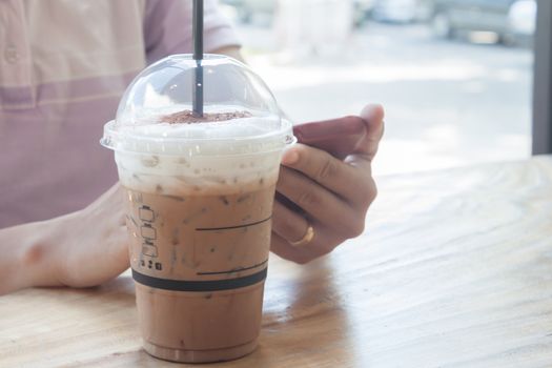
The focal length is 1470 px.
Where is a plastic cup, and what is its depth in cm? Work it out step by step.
Pixel: (198, 204)
Endpoints: (187, 55), (200, 360)
Apparent span = sqrt((200 - 187)^2 + (360 - 55)^2) = 305 px
Real span ≈ 16.2 cm
Depth = focal length * real span / apparent span = 1470 * 16.2 / 305 = 78.1 cm
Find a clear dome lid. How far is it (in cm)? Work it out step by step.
Pixel: (187, 128)
Endpoints: (105, 124), (280, 111)
Apparent span = sqrt((280 - 105)^2 + (124 - 111)^2) = 175 px
Real span ≈ 9.5 cm
Depth = focal length * real span / apparent span = 1470 * 9.5 / 175 = 79.8 cm
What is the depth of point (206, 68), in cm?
79.9
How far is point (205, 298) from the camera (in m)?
0.781
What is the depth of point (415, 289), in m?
0.922
